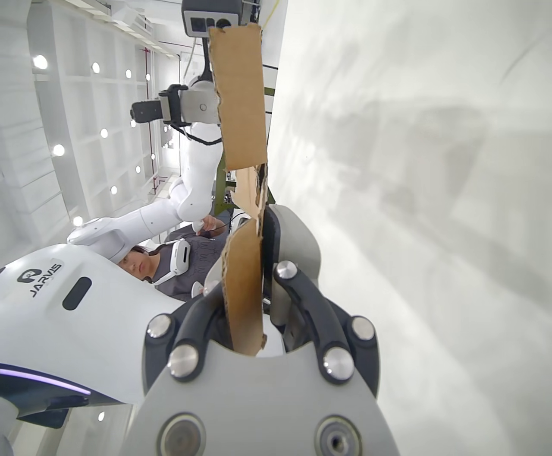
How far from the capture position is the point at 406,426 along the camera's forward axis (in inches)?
5.93

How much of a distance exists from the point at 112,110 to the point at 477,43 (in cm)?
670.8

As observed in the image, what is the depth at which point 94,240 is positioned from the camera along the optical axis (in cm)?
50.3

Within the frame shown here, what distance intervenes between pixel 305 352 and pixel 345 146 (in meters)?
0.260

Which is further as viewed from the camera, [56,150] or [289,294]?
[56,150]

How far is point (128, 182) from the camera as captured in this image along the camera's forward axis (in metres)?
5.735

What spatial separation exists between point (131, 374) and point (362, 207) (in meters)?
0.469

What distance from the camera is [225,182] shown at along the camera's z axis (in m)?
1.117

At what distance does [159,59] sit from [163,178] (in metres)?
3.376

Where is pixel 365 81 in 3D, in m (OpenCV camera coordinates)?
(0.107, -0.157, 0.228)

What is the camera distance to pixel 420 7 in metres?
0.153

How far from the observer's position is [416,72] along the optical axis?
162 mm

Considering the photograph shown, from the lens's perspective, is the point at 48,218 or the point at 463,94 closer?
the point at 463,94

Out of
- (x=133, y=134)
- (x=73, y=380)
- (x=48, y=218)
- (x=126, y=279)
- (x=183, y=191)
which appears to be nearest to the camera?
(x=73, y=380)

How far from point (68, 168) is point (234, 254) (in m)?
5.761

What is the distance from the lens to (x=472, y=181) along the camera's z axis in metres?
0.121

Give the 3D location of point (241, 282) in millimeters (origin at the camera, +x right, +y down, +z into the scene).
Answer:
(-13, 26, 83)

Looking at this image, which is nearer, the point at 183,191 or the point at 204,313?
the point at 204,313

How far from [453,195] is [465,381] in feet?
0.394

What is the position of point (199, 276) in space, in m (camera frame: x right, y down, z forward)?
(-0.325, 0.258, 0.905)

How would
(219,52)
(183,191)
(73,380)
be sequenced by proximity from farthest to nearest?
(183,191) > (73,380) > (219,52)

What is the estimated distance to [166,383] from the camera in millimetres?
52

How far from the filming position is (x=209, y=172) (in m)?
0.545
